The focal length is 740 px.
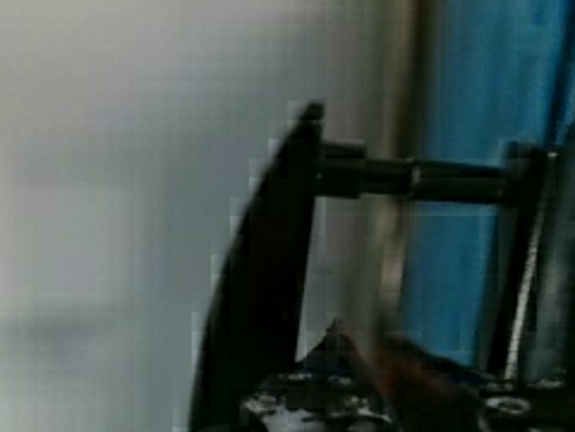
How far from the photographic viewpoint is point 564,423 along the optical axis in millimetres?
120

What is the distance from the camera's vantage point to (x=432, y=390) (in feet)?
0.447

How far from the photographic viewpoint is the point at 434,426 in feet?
0.442

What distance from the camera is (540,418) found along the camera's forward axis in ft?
0.393
